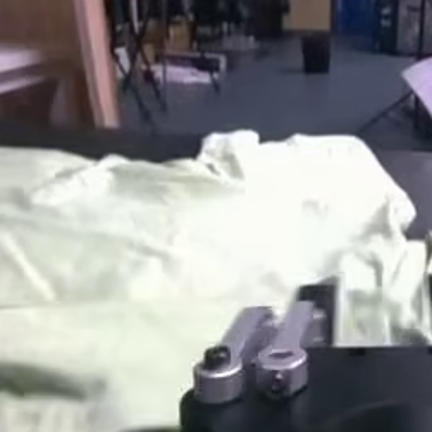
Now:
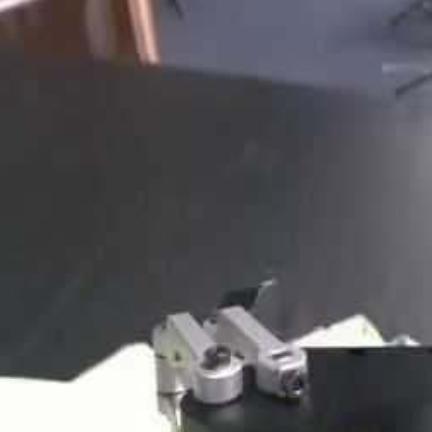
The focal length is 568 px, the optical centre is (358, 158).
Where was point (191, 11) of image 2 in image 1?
[167, 125]
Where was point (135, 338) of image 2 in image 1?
hidden
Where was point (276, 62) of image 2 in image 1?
hidden
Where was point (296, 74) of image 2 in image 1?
hidden
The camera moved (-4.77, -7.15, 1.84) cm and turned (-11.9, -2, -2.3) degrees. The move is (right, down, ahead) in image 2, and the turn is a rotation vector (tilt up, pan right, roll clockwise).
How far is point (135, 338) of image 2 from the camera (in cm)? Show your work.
In image 1: hidden, so can't triangulate
Depth by eye ≈ 27.7 cm
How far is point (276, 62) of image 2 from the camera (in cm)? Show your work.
In image 1: hidden, so can't triangulate
Depth by eye ≈ 274.7 cm
